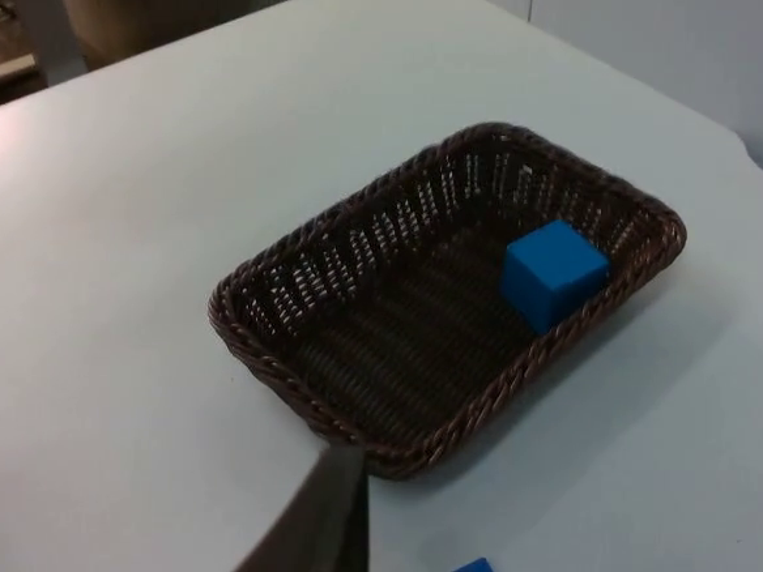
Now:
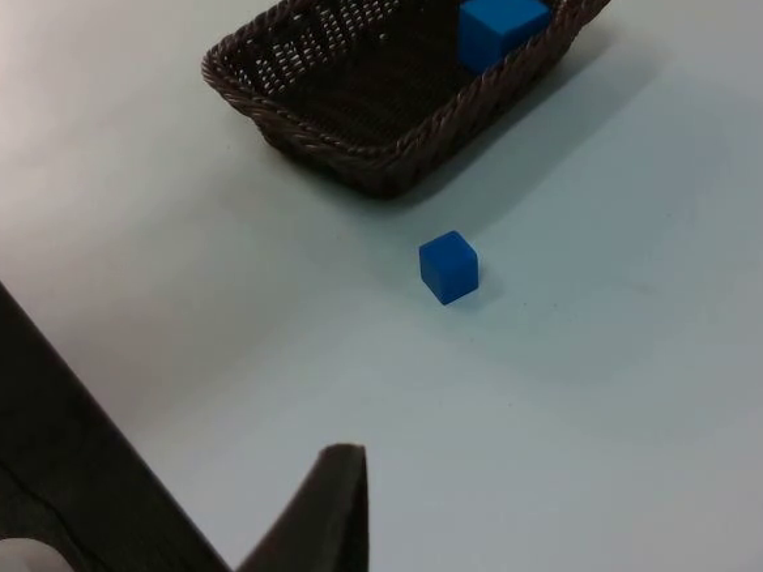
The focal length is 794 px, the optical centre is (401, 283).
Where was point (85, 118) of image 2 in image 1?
[76, 323]
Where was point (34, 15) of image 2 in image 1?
[39, 176]
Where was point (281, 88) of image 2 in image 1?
[299, 314]
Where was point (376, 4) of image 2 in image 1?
[413, 216]
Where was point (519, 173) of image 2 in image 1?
[563, 454]
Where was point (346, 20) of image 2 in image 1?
[378, 236]
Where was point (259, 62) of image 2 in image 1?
[275, 289]
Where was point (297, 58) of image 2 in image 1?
[319, 281]
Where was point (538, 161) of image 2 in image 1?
[587, 439]
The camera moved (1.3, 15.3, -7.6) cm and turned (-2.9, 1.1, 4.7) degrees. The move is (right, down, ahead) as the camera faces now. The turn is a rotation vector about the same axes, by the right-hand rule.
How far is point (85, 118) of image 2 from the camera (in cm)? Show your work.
Match in image 1: (76, 323)
Lens distortion: small
Corrected for the turn = (76, 323) rotated by (2.9, -1.1, -4.7) degrees = (62, 310)
Shift in y = 310 - 118 = 192 px
Pixels from centre = 310 - 283 = 27 px
Depth = (focal length · move down - pixels from centre · move ahead) / shift = (794 · 15.3 - 27 · (-7.6)) / 192 = (12148.2 - (-205.2)) / 192 = 12353.4 / 192 = 64.3 cm
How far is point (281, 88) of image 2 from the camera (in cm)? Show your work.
Match in image 1: (299, 314)
Lens distortion: small
Corrected for the turn = (299, 314) rotated by (2.9, -1.1, -4.7) degrees = (285, 283)
Shift in y = 283 - 88 = 195 px
Pixels from centre = 283 - 283 = 0 px
Depth = (focal length · move down - pixels from centre · move ahead) / shift = (794 · 15.3 - 0 · (-7.6)) / 195 = (12148.2 - 0) / 195 = 12148.2 / 195 = 62.3 cm
